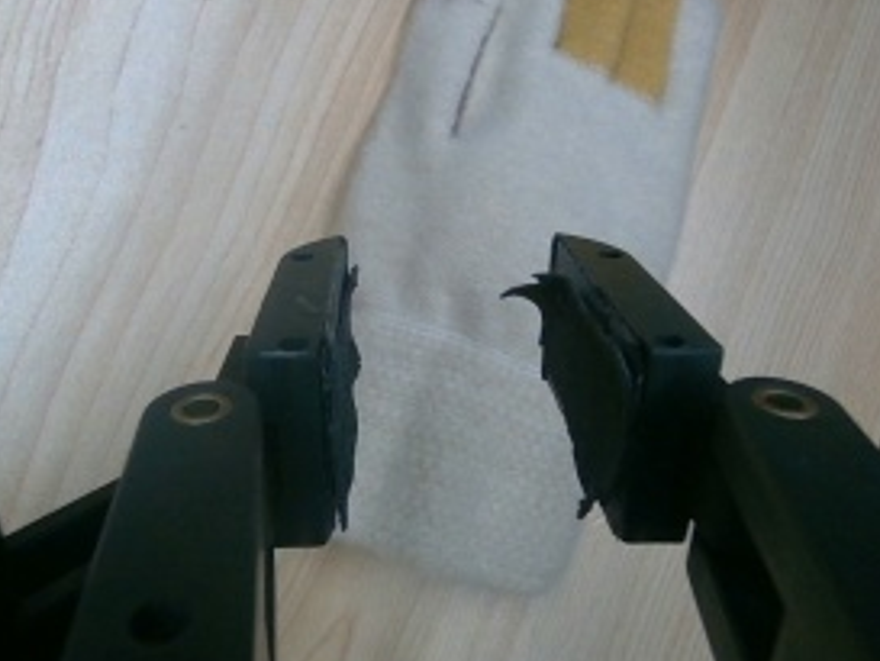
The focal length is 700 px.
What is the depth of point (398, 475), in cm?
17.0
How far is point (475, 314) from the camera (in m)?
0.182
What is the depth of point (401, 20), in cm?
20.6
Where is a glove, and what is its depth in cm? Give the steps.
Pixel: (514, 153)
Opposite edges: (396, 555), (566, 57)
Apparent span = sqrt((566 - 396)^2 + (555 - 57)^2) = 526 px
Real span: about 14.5 cm
Distance from the camera = focal length * real span / apparent span = 700 * 14.5 / 526 = 19.3 cm
